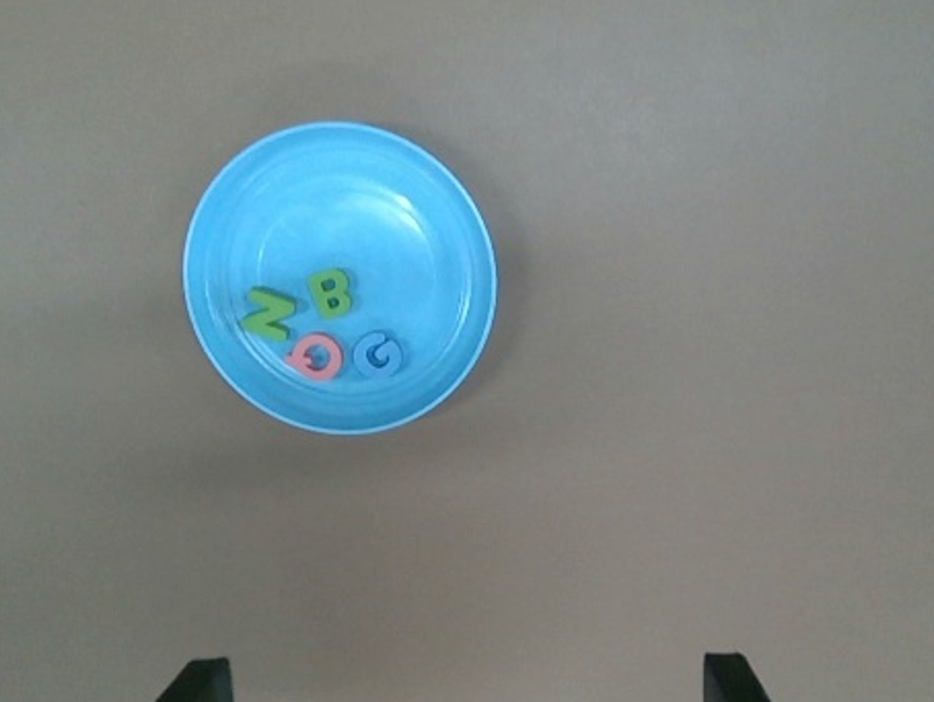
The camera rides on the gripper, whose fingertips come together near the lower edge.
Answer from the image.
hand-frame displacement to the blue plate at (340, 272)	10.3 cm left, 8.8 cm up, 36.8 cm forward
